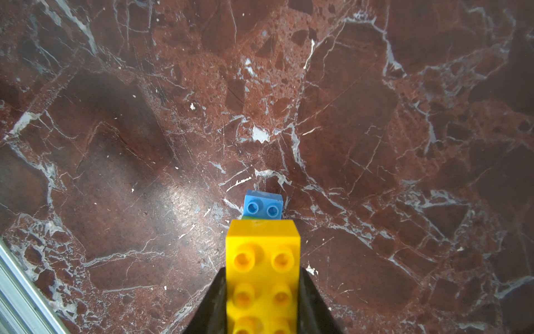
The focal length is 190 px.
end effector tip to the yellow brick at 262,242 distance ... 0.026 meters
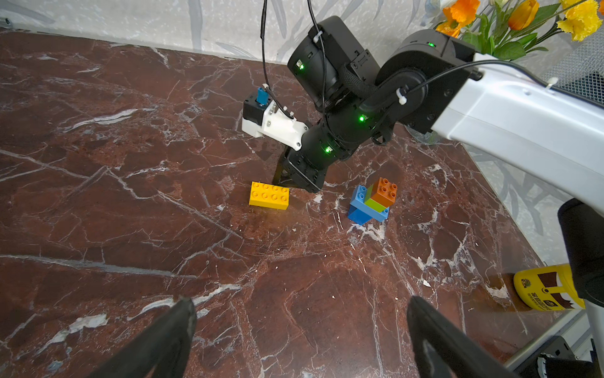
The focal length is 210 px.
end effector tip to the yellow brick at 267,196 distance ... 0.261 meters
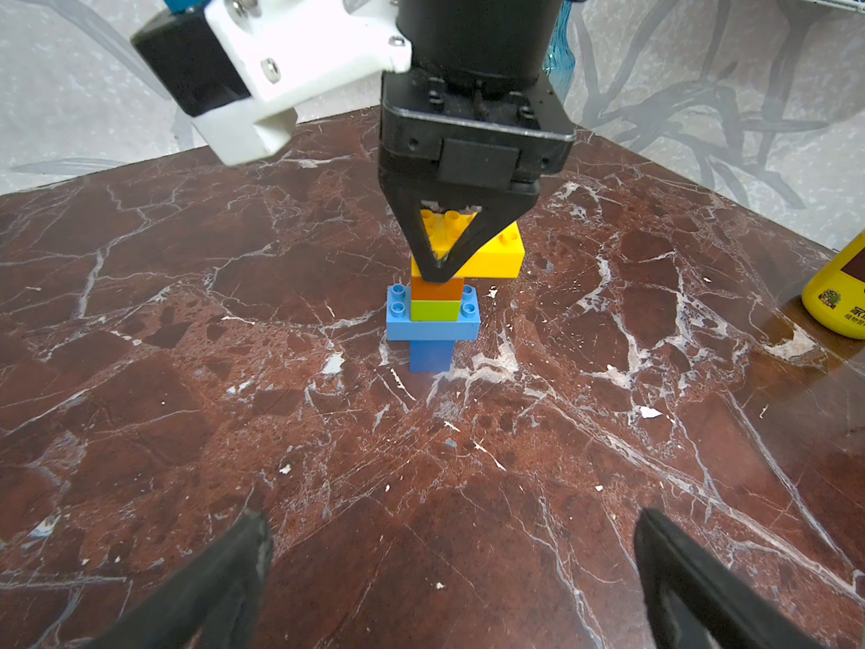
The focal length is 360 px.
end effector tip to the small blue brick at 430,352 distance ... 0.182 meters
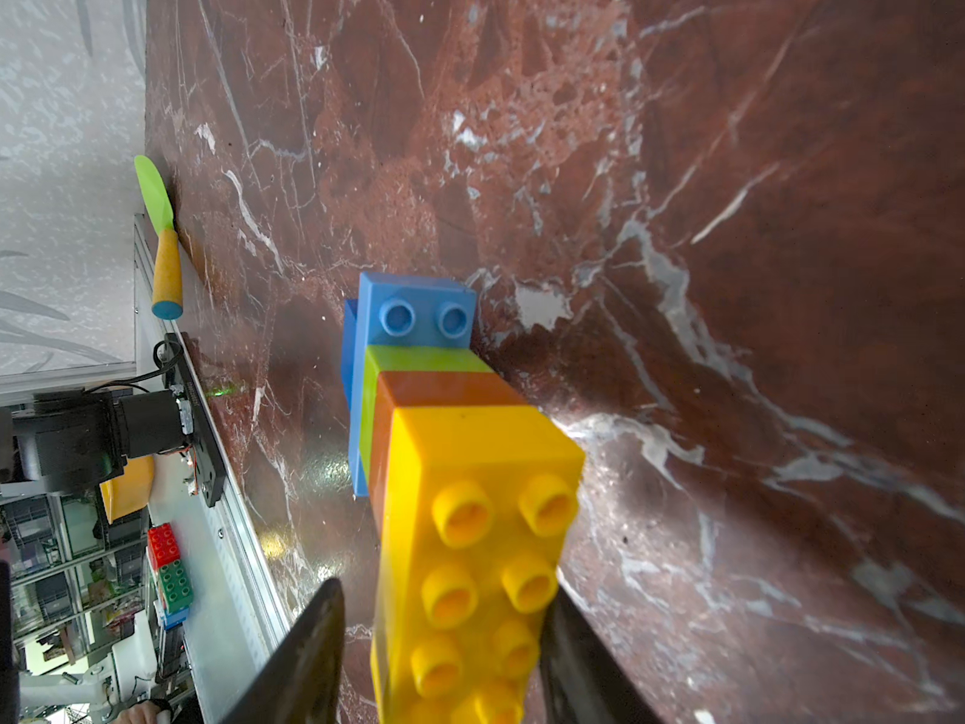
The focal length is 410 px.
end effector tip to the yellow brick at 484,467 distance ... 0.044 meters
